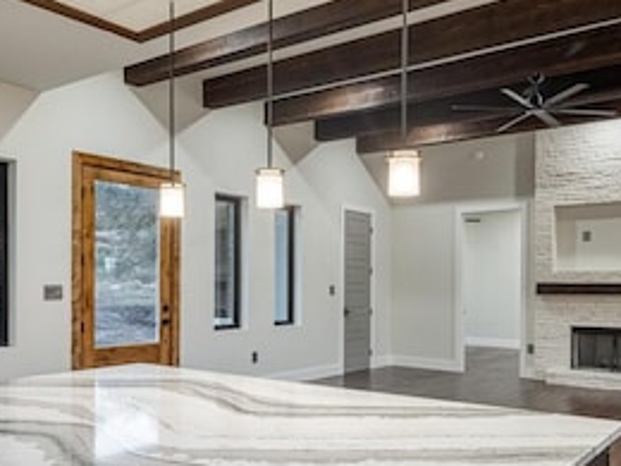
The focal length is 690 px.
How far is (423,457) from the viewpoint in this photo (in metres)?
1.63

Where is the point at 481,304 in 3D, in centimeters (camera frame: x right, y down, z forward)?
(309, 134, 1243)

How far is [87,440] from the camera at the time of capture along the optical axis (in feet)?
5.87

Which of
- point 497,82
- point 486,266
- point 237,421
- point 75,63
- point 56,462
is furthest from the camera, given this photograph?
point 486,266

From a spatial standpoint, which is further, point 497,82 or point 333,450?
point 497,82

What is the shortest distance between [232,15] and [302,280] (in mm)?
4476

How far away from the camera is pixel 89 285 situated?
5834mm

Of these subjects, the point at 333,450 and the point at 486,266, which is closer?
the point at 333,450

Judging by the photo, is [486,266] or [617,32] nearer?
[617,32]

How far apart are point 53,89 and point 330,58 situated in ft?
7.29

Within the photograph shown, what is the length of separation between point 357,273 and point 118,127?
162 inches

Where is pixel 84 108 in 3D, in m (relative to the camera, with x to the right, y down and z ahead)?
(-1.90, -1.02, 5.89)

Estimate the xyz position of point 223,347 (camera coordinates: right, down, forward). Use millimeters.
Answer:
(-915, 1217, 7097)

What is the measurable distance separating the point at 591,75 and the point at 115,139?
4.32 m

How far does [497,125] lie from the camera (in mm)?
7449

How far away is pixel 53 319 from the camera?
5.53 metres

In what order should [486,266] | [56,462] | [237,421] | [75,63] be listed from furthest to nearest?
[486,266]
[75,63]
[237,421]
[56,462]

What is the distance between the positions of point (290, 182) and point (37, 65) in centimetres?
371

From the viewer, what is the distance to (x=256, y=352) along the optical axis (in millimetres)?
7491

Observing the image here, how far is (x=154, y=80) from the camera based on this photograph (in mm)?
5891

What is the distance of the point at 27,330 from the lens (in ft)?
17.5

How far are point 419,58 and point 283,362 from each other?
4094 mm

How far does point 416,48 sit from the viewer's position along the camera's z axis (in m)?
5.01
